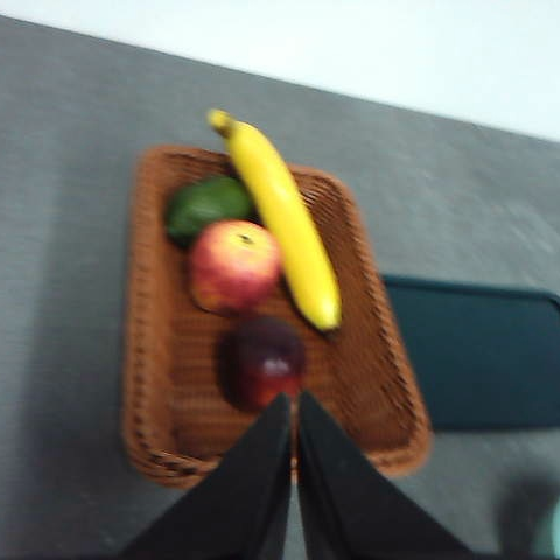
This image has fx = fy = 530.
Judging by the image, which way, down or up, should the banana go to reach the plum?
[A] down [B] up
A
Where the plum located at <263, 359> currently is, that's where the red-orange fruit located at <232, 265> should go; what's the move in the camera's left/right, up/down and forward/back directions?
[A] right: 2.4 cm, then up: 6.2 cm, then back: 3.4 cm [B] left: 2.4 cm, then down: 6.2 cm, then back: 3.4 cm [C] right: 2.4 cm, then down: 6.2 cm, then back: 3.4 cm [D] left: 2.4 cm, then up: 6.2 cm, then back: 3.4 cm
C
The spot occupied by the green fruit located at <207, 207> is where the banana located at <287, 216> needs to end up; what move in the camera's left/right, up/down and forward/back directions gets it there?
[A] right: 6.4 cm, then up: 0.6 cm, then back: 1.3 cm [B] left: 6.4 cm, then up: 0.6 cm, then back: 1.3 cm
B
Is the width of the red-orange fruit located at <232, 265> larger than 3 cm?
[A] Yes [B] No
A
